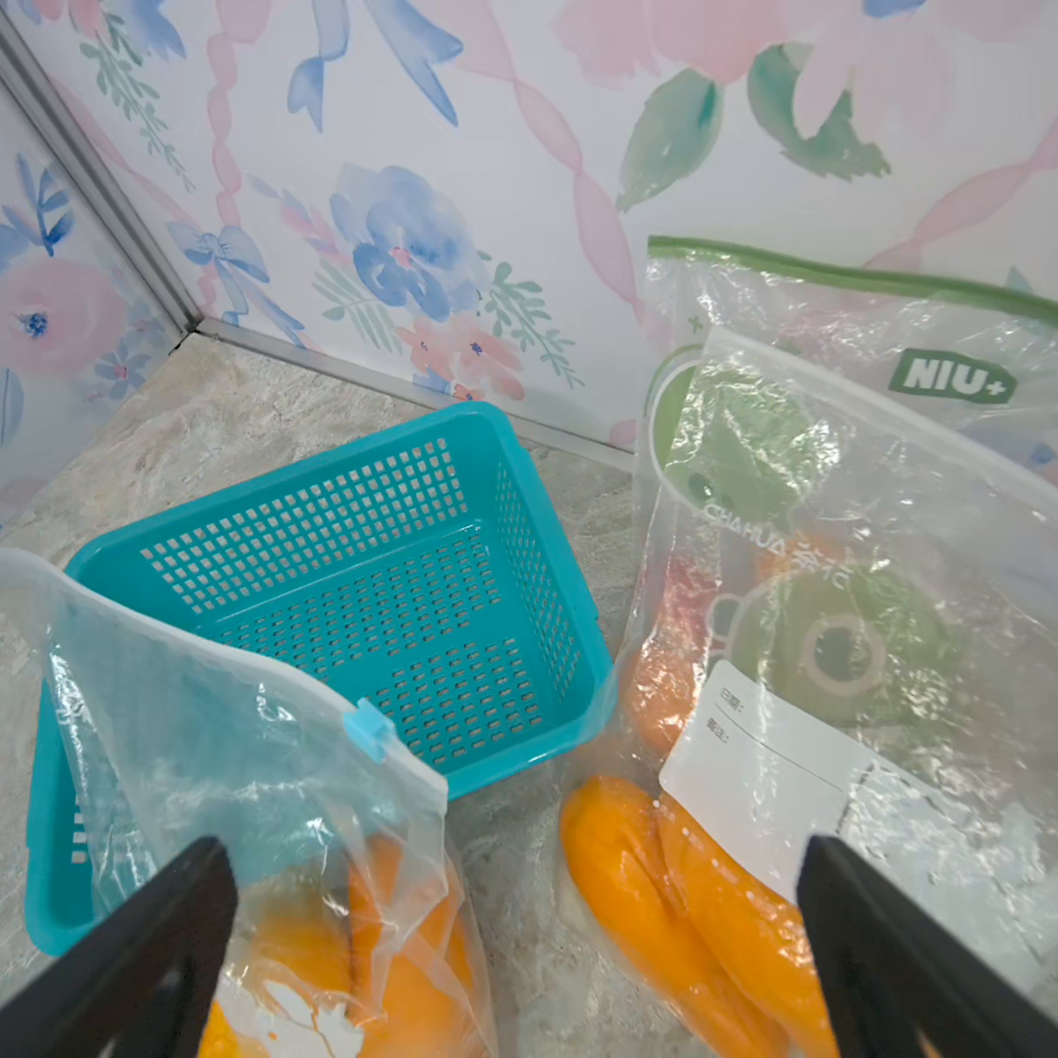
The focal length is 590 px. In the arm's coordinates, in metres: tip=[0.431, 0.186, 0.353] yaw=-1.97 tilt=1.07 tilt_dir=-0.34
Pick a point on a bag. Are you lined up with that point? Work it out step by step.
Bag: pixel (918, 666)
Spot straight below the gripper: (586, 940)
Offset right in the image ≈ 0.154 m
Offset up in the image ≈ 0.089 m
Image right, in the arm's axes = (cos(yaw), sin(yaw)) = (cos(-1.97), sin(-1.97)) = (-0.389, -0.921)
Image up, in the arm's axes = (-sin(yaw), cos(yaw)) = (0.921, -0.389)
Move = offset right × image right + offset up × image up = 0.154 × (-0.389, -0.921) + 0.089 × (0.921, -0.389) = (0.022, -0.176) m
Goal = tip + move = (0.431, 0.186) + (0.022, -0.176) = (0.453, 0.010) m
Length of the move = √(0.022² + (-0.176)²) = 0.177 m
Lined up (within 0.02 m)? 0.177 ≥ 0.02, so no
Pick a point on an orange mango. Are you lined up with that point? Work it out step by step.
Orange mango: pixel (612, 846)
Spot straight below the gripper: (586, 940)
Offset right in the image ≈ 0.018 m
Offset up in the image ≈ 0.039 m
Image right, in the arm's axes = (cos(yaw), sin(yaw)) = (cos(-1.97), sin(-1.97)) = (-0.389, -0.921)
Image up, in the arm's axes = (-sin(yaw), cos(yaw)) = (0.921, -0.389)
Move = offset right × image right + offset up × image up = 0.018 × (-0.389, -0.921) + 0.039 × (0.921, -0.389) = (0.029, -0.032) m
Goal = tip + move = (0.431, 0.186) + (0.029, -0.032) = (0.460, 0.154) m
Length of the move = √(0.029² + (-0.032)²) = 0.043 m
Lined up (within 0.02 m)? 0.043 ≥ 0.02, so no
